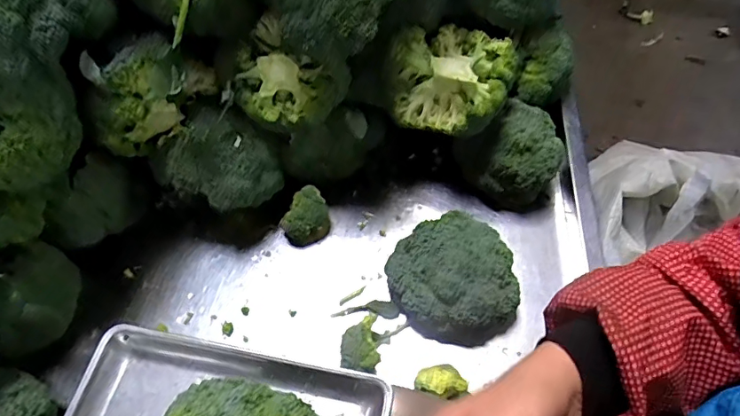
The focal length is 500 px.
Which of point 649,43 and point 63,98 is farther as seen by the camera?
point 649,43

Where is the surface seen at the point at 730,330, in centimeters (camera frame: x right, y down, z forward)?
(22.8, 7.7, 29.7)

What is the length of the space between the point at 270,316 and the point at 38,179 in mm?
251

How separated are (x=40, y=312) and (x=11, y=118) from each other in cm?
20.3

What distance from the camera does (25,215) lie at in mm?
471

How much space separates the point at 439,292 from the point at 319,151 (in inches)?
7.97

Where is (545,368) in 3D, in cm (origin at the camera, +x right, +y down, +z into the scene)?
(10.6, 9.7, 29.0)

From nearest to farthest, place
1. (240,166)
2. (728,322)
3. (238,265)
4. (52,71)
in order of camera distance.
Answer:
(728,322) < (52,71) < (240,166) < (238,265)

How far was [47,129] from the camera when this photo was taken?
412mm

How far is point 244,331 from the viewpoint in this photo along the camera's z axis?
547 mm

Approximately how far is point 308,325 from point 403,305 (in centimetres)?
11.0

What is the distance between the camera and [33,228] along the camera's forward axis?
1.568 feet

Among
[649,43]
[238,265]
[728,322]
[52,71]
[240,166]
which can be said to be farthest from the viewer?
[649,43]

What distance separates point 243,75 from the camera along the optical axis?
1.683ft

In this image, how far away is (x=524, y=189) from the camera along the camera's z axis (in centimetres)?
57.3

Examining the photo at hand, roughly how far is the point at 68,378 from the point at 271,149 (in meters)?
0.31

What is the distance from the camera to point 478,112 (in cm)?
51.7

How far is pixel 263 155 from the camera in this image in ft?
1.79

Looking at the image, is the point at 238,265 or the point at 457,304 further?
the point at 238,265

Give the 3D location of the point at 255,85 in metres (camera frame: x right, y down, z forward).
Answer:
(-0.116, -0.126, 0.525)

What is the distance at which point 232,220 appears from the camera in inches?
24.12

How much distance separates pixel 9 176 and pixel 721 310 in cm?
51.3
